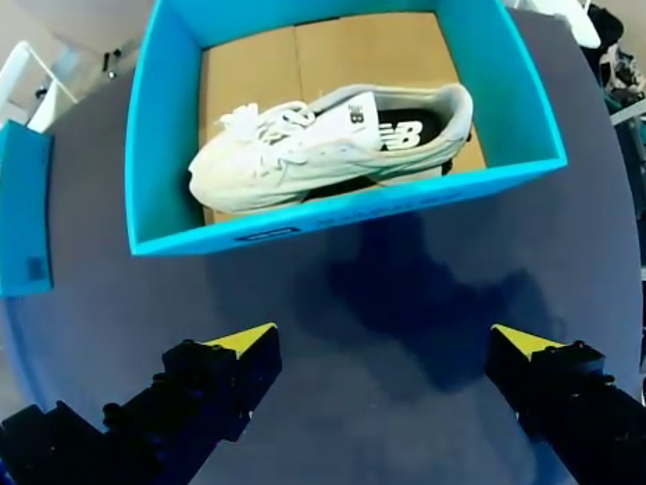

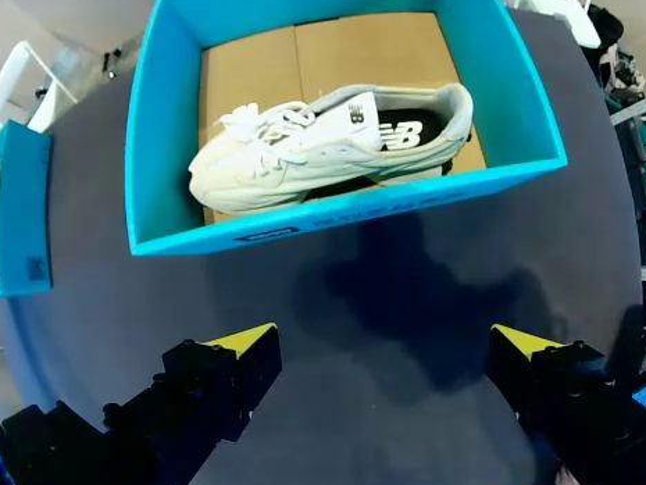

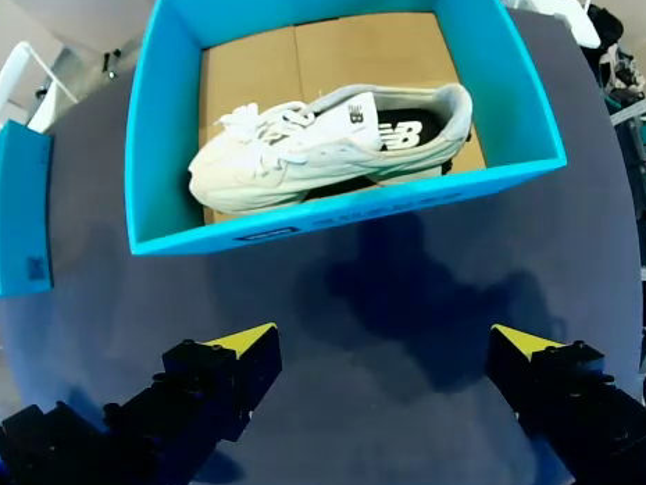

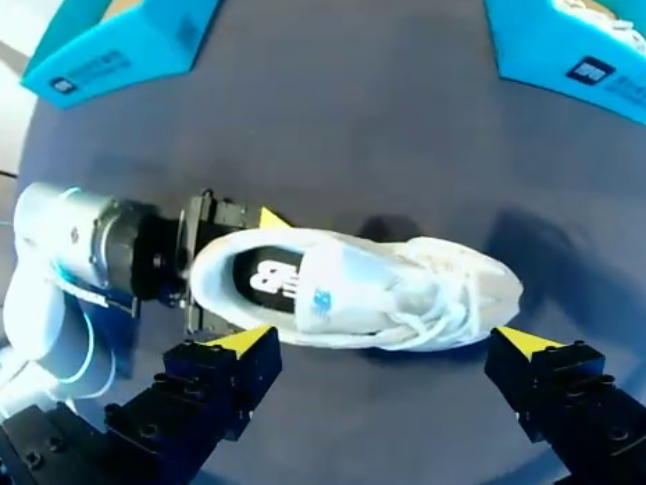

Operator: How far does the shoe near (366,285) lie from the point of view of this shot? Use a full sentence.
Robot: The image puts the shoe near (366,285) at a depth of 8.0in.
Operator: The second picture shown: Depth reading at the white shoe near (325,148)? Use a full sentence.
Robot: Along the camera's viewing axis, the white shoe near (325,148) is 8.5in out.
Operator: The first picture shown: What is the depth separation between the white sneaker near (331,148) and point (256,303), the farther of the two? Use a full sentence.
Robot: The range offset of point (256,303) beyond the white sneaker near (331,148) is 4.8in.
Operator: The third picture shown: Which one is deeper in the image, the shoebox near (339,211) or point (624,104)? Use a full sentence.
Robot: Ranking point (624,104) and the shoebox near (339,211) by depth, the farther comes out as point (624,104).
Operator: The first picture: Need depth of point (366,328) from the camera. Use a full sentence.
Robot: From the lens, point (366,328) is about 12.8in away.
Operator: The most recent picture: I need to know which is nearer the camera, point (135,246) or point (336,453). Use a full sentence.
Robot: Weighing point (135,246) against point (336,453) for camera distance, the nearer is point (135,246).
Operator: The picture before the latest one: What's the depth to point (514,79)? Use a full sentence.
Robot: Point (514,79) is at a depth of 8.1in.
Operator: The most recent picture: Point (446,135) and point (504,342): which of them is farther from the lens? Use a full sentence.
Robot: Of point (446,135) and point (504,342), the more remote from the camera is point (446,135).
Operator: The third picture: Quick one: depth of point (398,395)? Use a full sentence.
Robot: The camera depth at point (398,395) is 12.6in.
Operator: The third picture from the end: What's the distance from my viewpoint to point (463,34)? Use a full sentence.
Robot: Judging by eye, point (463,34) is 10.4in from the camera.
